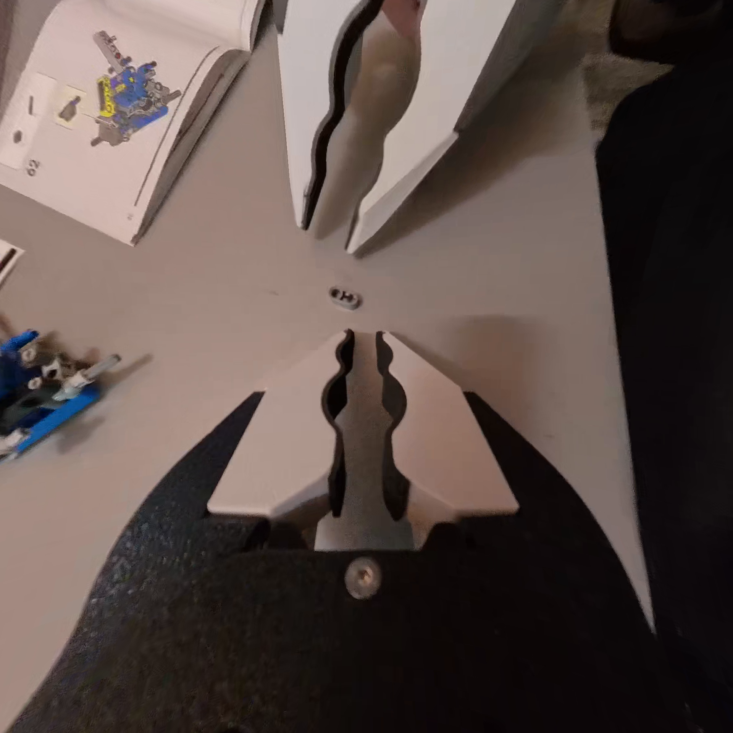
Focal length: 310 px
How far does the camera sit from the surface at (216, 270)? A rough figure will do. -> Maybe 17 cm.
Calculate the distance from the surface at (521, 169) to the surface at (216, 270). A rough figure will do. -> Straight line: 18 cm.
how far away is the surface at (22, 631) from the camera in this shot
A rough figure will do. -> Estimated at 14 cm.
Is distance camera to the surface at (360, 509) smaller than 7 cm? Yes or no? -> No.
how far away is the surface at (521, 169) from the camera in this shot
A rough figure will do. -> 17 cm or so.
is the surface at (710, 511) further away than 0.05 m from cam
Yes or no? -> Yes.
